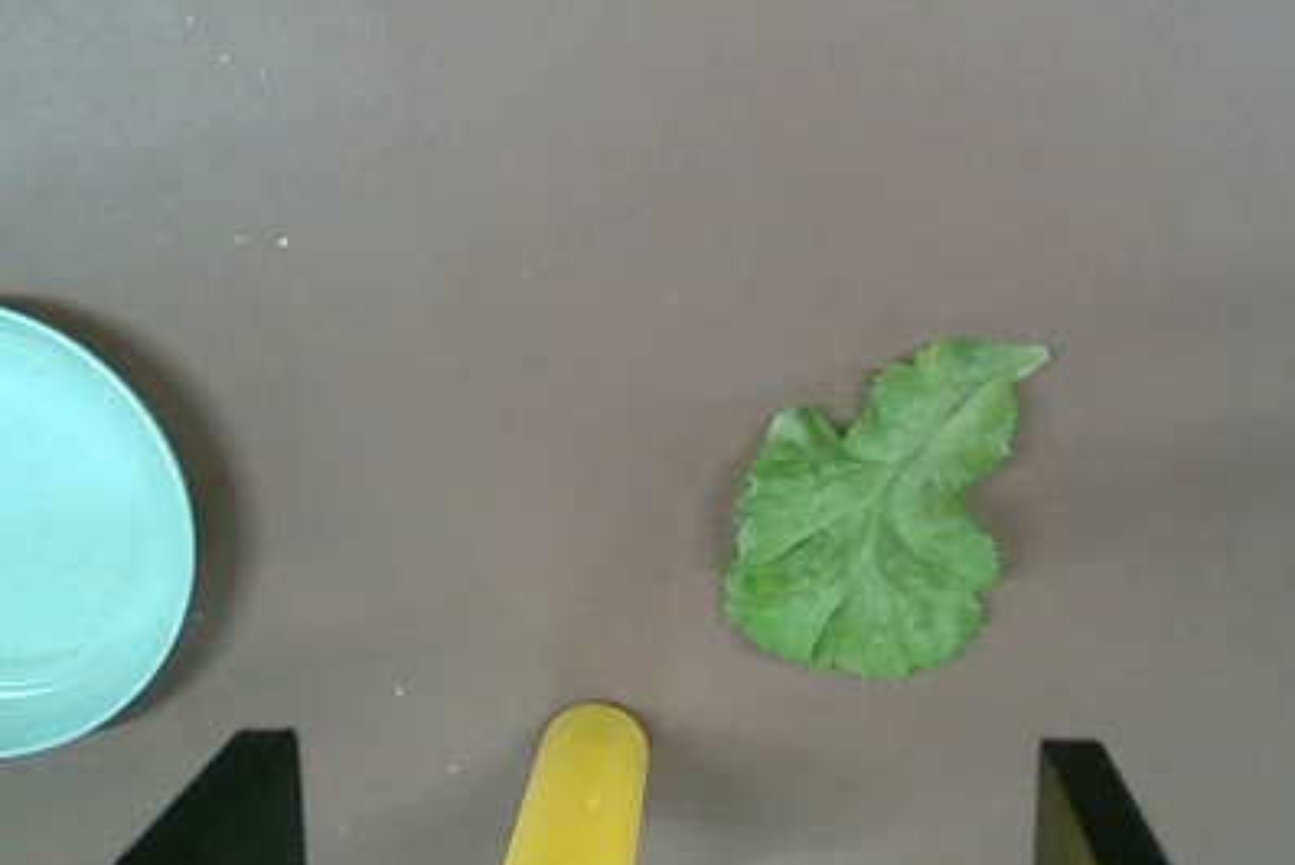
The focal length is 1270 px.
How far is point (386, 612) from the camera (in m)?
0.548
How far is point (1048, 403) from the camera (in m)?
0.532
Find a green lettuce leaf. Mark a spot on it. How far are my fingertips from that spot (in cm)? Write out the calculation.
Where the fingertips would meet: pixel (681, 769), depth ≈ 16.4 cm
Green lettuce leaf: pixel (862, 572), depth ≈ 53.5 cm
Forward = object depth - fingertip depth = 53.5 - 16.4 = 37.1 cm
Right of the fingertips ≈ 5.2 cm
Down from the fingertips ≈ 5.2 cm
Straight-line distance = √(forward² + right² + down²) = √(37.1² + 5.2² + 5.2²) = 37.8 cm
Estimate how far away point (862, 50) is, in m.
0.509
